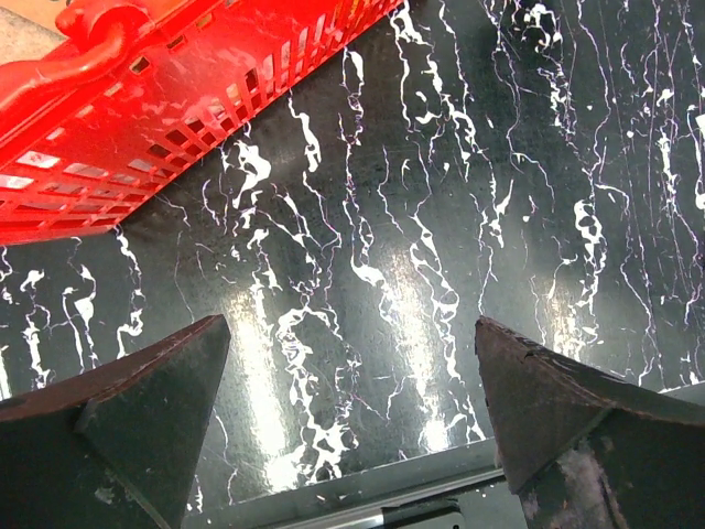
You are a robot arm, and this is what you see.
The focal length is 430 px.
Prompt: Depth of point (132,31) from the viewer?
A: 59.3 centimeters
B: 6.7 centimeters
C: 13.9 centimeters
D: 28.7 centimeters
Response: C: 13.9 centimeters

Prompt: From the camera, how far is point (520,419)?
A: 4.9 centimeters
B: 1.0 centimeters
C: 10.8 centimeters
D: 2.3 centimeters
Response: C: 10.8 centimeters

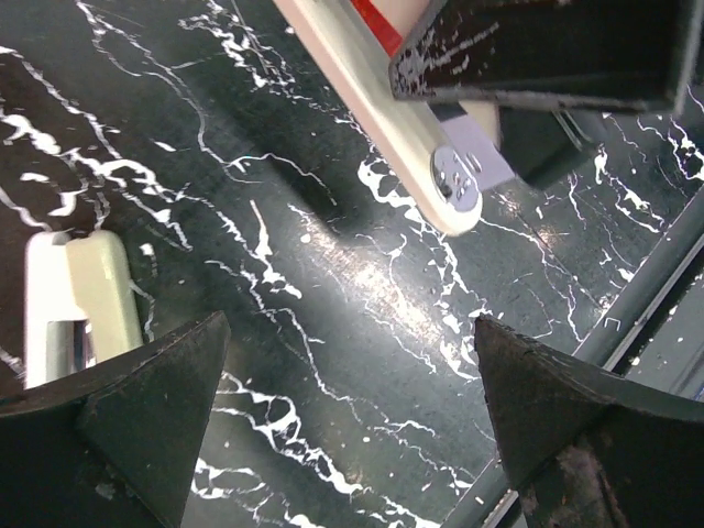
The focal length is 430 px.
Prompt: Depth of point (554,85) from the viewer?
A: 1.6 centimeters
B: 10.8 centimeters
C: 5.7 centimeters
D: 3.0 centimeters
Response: B: 10.8 centimeters

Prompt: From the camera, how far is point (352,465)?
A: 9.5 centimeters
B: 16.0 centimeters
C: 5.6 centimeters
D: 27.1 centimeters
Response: D: 27.1 centimeters

